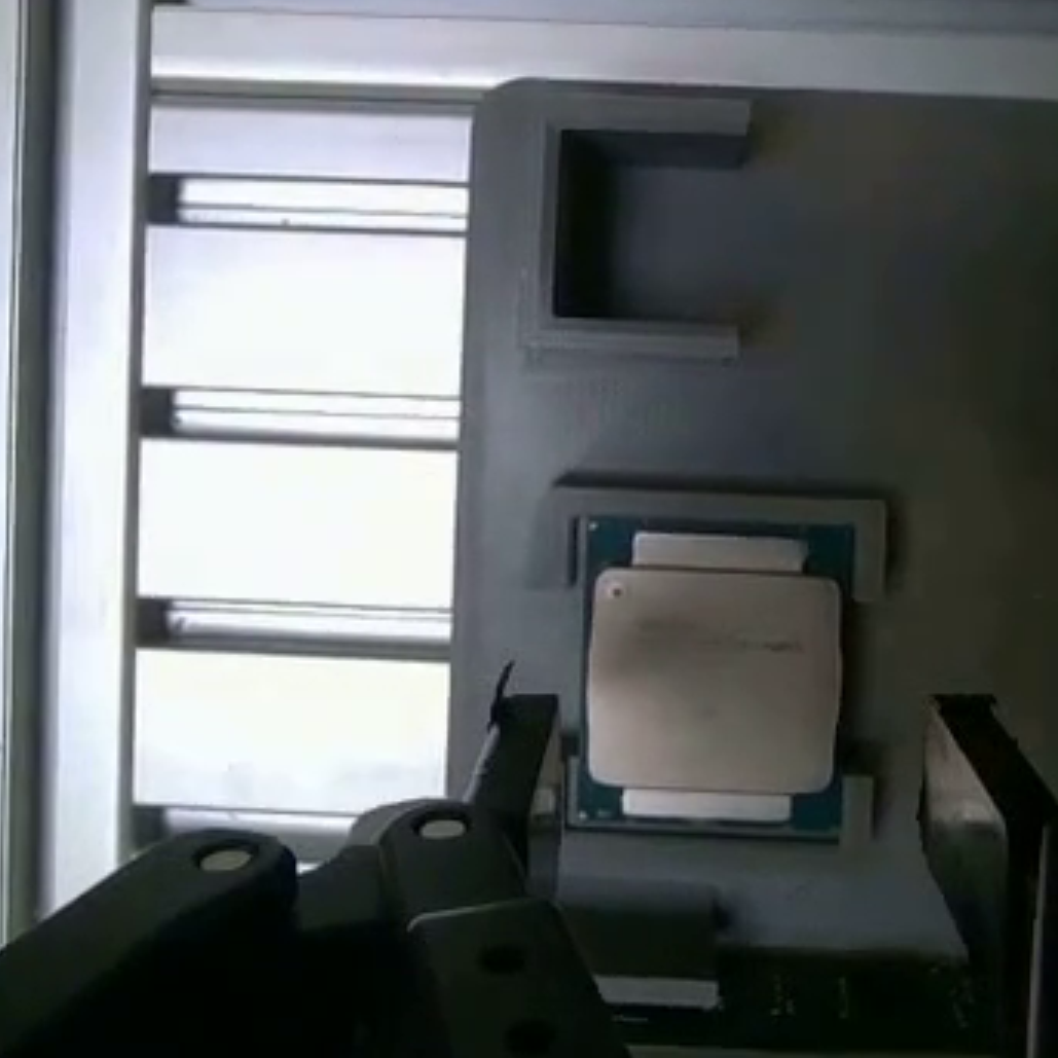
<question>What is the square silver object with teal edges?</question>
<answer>A computer processor (CPU)</answer>
<question>gripper aperture needed for the cpu seen at (710,677)? A rough figure will do.</question>
<answer>From the image, the width of the cpu seen at (710,677) is estimated at 4cm.</answer>
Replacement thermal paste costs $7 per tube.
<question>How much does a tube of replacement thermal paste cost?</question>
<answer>$7</answer>
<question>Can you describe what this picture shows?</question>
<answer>A black robot gripper reaches toward a computer processor held in a grey fixture, beside a bright slotted metal surface.</answer>
<question>What distance separates the cpu seen at (710,677) from the camera? A rough figure will do.</question>
<answer>The cpu seen at (710,677) sits 20cm from the camera.</answer>
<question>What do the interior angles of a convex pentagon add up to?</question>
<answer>They add up to 540 degrees.</answer>
